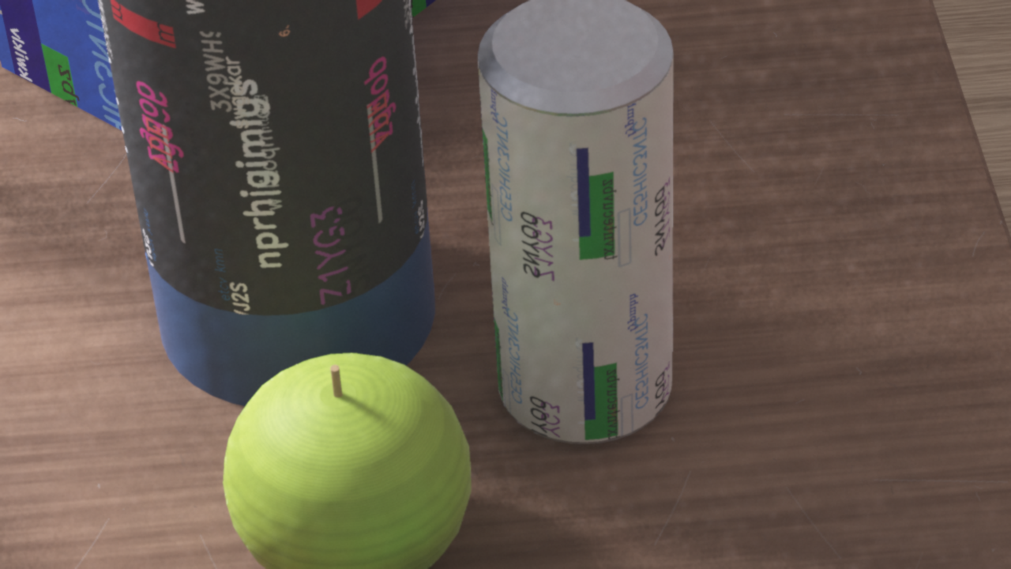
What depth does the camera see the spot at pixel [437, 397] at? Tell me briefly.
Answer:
I'd say 704 millimetres.
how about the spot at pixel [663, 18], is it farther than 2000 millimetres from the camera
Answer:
No.
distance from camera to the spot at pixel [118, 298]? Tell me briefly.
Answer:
I'd say 817 millimetres.
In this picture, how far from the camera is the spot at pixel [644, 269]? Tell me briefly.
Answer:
The camera is 716 millimetres from the spot at pixel [644, 269].
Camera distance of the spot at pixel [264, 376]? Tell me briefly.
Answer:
Somewhere near 767 millimetres.
